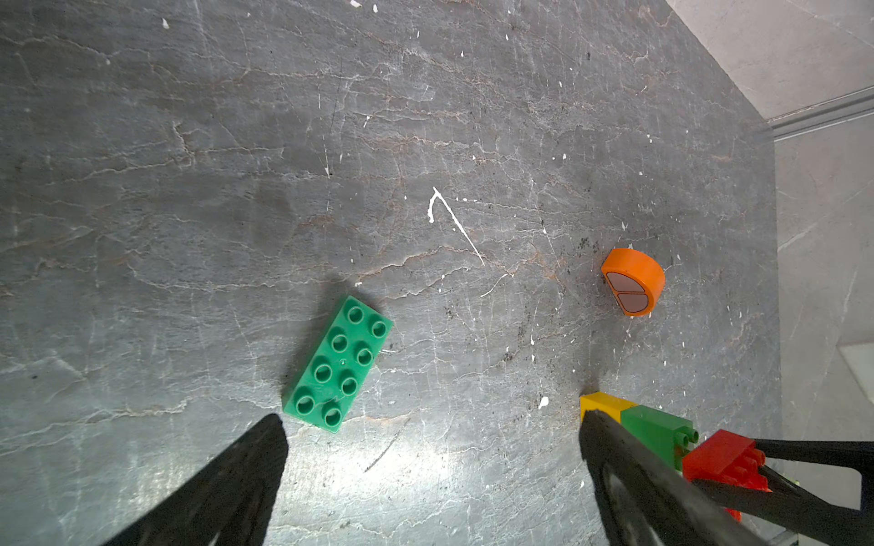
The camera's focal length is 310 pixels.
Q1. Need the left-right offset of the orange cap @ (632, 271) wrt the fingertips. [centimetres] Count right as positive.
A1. +19.2

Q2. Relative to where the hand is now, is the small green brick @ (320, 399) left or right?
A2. left

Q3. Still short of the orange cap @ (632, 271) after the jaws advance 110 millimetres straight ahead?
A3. Yes.

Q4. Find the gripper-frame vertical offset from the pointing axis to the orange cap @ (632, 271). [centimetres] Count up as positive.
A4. -5.4

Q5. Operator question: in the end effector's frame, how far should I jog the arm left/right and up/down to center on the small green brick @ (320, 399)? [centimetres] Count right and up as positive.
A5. (-6.1, -4.6)

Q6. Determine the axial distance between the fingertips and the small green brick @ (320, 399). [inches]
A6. 2.0

